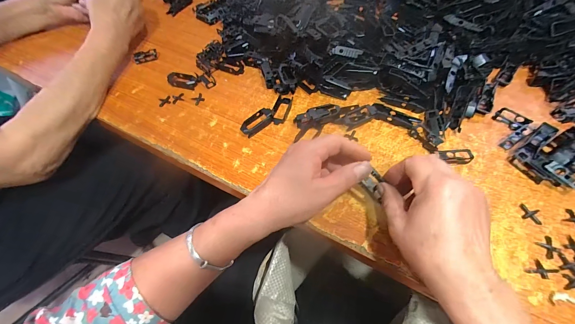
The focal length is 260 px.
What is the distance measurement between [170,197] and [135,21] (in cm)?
33.0

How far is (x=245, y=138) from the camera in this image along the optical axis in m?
0.366

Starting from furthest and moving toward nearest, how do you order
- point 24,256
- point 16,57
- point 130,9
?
point 16,57
point 130,9
point 24,256

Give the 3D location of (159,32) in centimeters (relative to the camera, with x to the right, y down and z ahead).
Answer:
(-25.9, -26.2, 53.1)

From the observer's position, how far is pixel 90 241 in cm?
46.0

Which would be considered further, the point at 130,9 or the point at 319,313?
the point at 319,313

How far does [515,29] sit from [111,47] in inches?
25.27

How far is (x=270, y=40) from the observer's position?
1.485 feet

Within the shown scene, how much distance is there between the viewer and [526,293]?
0.801 feet

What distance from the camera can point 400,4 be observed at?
50.2 centimetres

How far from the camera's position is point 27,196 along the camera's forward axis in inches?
15.66

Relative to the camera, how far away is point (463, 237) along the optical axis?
0.200m

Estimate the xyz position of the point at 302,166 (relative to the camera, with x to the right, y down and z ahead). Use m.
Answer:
(0.014, 0.004, 0.247)

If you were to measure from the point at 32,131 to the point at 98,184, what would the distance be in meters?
0.133

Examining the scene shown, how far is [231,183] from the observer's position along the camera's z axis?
0.326 meters

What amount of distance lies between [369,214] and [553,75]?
0.357 m

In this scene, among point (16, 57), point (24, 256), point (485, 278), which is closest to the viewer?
point (485, 278)

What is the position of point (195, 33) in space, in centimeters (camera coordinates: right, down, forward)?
(-18.2, -25.5, 52.1)

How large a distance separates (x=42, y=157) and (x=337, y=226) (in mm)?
391

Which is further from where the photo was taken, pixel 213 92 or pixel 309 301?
pixel 309 301

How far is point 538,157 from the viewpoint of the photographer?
307mm

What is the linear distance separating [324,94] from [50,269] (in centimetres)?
52.5

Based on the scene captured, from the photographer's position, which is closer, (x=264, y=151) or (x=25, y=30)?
(x=264, y=151)
